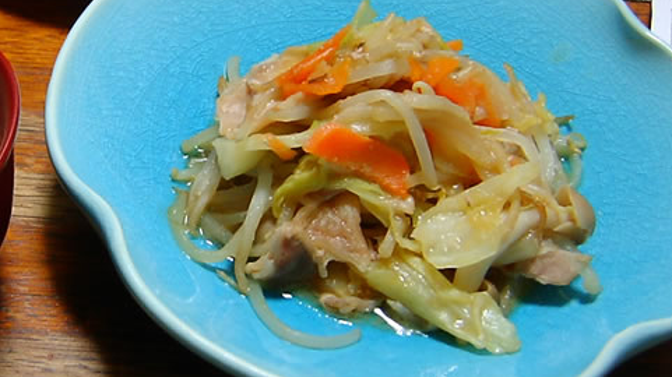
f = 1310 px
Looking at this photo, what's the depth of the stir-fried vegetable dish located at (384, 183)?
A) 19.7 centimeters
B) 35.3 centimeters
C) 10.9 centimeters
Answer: B) 35.3 centimeters
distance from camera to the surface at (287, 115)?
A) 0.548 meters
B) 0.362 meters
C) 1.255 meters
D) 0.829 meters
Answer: B) 0.362 meters
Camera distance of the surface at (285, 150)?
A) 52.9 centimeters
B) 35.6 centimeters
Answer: B) 35.6 centimeters
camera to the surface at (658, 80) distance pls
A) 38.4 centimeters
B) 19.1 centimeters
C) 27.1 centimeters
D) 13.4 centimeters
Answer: A) 38.4 centimeters
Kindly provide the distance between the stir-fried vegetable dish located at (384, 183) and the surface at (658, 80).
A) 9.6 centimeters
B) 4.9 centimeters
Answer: A) 9.6 centimeters
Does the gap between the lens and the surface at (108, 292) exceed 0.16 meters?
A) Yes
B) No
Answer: A) Yes
